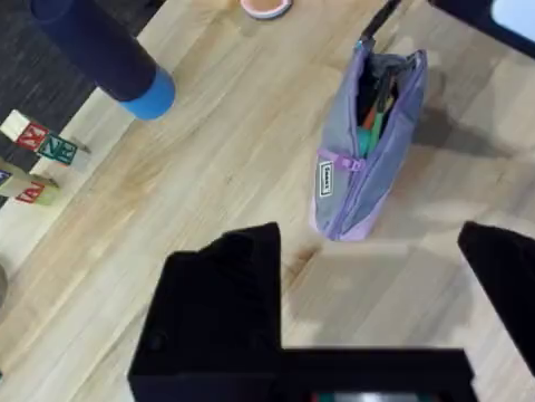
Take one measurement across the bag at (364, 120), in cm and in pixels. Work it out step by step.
Physical span ≈ 9.1 cm
Opposite edges: (331, 106), (410, 139)
Apparent span = √((410 - 331)² + (139 - 106)²) = 86 px
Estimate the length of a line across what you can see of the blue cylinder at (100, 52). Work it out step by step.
Physical span ≈ 6.8 cm
Opposite edges: (83, 72), (123, 27)
Apparent span = √((123 - 83)² + (72 - 27)²) = 60 px
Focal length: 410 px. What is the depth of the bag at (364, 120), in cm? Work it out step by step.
Distance = focal length × physical span / apparent span = 410 × 9.1 / 86 = 43.4 cm
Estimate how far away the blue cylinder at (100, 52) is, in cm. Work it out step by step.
Distance = focal length × physical span / apparent span = 410 × 6.8 / 60 = 46.5 cm
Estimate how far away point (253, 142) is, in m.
0.53
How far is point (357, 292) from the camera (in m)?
0.47
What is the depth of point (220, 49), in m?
0.57
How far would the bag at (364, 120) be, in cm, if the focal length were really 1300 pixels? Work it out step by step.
Distance = focal length × physical span / apparent span = 1300 × 9.1 / 86 = 137.6 cm
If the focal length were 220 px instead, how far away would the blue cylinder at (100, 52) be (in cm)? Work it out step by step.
Distance = focal length × physical span / apparent span = 220 × 6.8 / 60 = 24.9 cm
